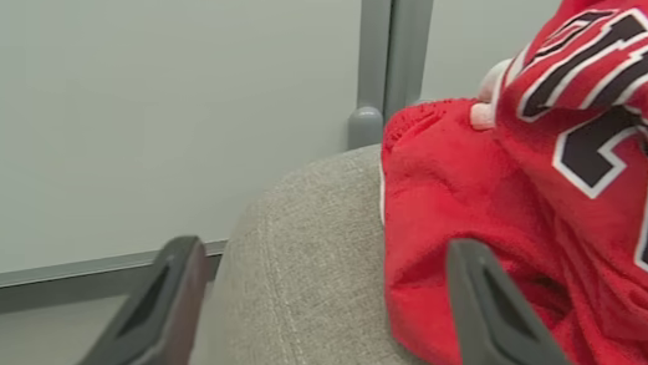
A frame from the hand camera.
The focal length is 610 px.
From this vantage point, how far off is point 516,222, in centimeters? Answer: 21.7
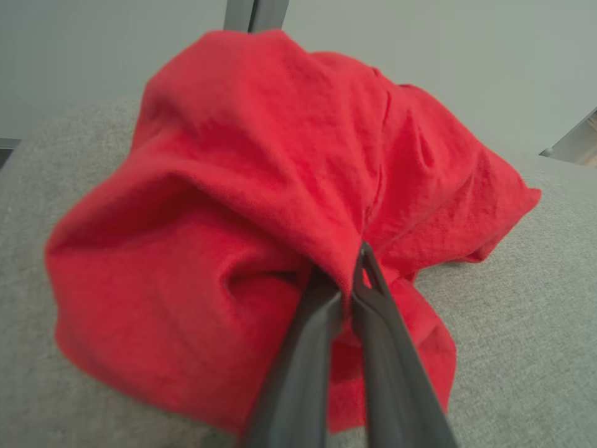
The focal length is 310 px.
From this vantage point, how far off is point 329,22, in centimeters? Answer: 42.9
